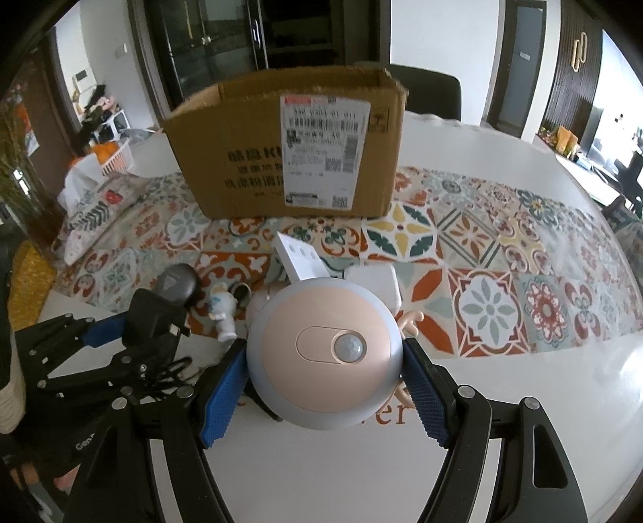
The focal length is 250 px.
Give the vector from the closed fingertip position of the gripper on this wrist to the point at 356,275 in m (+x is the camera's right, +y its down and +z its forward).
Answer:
(0.025, -0.038, 0.076)

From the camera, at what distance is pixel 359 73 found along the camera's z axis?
9.55 inches

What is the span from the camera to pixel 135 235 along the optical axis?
11.92 inches

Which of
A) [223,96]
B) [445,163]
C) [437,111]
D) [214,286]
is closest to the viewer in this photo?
[214,286]

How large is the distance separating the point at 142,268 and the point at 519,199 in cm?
59.0

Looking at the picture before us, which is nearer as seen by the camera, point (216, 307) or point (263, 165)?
point (216, 307)

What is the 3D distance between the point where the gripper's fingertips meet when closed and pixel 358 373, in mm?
39

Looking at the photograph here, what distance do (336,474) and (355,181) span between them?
268 millimetres

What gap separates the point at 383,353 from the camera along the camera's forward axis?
97 mm

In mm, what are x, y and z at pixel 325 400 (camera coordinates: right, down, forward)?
(0, 48, 89)

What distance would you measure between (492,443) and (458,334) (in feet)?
0.37

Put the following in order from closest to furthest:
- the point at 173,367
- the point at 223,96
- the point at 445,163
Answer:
1. the point at 173,367
2. the point at 223,96
3. the point at 445,163

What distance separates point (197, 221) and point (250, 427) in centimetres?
26.4

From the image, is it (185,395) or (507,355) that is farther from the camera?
(507,355)

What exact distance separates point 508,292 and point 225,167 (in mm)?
334

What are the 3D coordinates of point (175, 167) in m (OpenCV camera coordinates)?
(-0.314, -0.229, 0.412)

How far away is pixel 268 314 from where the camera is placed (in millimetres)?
103

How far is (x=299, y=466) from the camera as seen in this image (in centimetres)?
14.9

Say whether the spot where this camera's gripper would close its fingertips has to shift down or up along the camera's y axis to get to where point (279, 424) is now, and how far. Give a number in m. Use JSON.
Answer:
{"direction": "down", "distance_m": 0.079}

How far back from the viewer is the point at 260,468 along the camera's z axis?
0.484 ft

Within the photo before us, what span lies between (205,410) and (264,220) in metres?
0.26

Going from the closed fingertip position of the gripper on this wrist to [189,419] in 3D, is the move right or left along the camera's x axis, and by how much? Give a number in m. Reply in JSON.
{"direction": "left", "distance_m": 0.043}

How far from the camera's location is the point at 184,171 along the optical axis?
0.23 metres

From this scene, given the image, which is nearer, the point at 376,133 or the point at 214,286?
the point at 376,133

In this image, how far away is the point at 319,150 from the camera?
21.6cm

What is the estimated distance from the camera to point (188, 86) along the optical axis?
1.14m

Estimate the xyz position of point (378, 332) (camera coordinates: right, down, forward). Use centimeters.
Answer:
(2.2, 2.3, 10.0)
